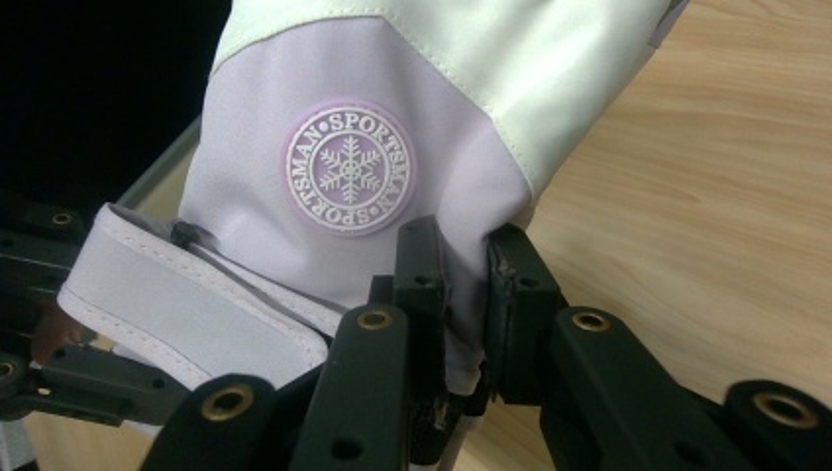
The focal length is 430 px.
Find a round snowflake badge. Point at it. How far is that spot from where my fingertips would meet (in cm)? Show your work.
Where the fingertips would meet: pixel (449, 260), depth ≈ 11.2 cm
Round snowflake badge: pixel (350, 169), depth ≈ 9.1 cm
Ahead = object depth - fingertip depth = 9.1 - 11.2 = -2.1 cm
Right of the fingertips ≈ -2.3 cm
Down from the fingertips ≈ -2.1 cm
Total distance = √(ahead² + right² + down²) = √((-2.1)² + (-2.3)² + (-2.1)²) = 3.8 cm
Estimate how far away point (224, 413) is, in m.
0.054
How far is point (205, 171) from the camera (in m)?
0.100
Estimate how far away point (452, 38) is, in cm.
8.5
